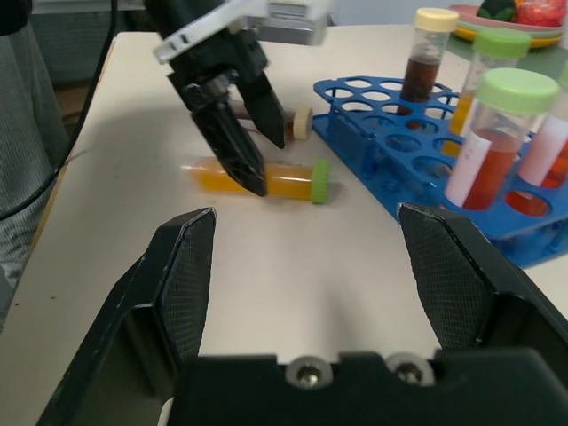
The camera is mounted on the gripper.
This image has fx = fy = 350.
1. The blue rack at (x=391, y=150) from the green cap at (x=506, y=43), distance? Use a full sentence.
The segment joining the blue rack at (x=391, y=150) and the green cap at (x=506, y=43) has a length of 97 millimetres.
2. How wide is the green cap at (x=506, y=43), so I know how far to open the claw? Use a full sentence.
A grasp on the green cap at (x=506, y=43) requires a jaw opening of about 19 millimetres.
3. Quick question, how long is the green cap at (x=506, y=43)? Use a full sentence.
The true length of the green cap at (x=506, y=43), not its pixel size, is 38 millimetres.
